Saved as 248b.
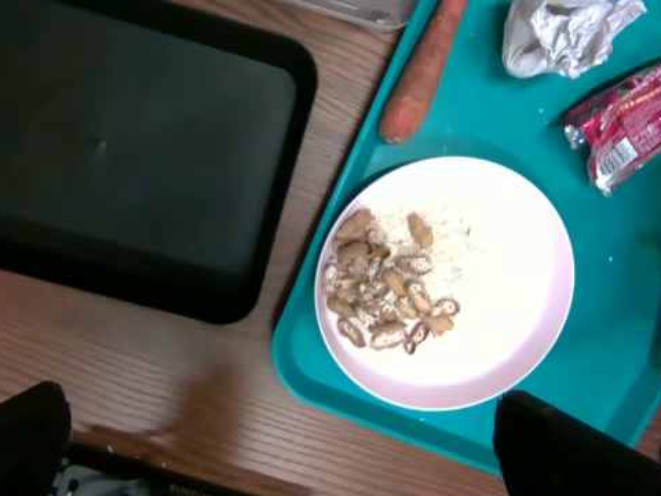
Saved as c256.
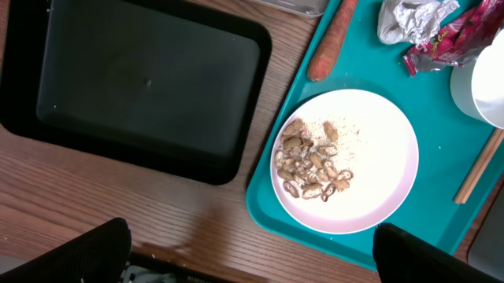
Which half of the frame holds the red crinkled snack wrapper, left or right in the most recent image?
right
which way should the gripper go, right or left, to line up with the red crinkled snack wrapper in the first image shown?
right
